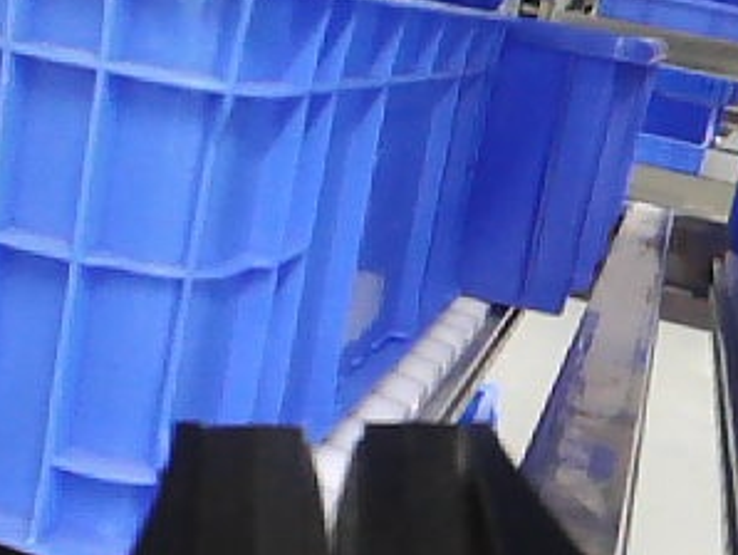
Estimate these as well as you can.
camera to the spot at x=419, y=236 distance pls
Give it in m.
0.562 m.
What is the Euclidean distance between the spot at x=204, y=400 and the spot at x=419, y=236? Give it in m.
0.242 m.
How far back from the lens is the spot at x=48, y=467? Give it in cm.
31.8 cm.
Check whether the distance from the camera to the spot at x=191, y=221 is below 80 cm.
Yes.
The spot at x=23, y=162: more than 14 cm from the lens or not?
Yes.
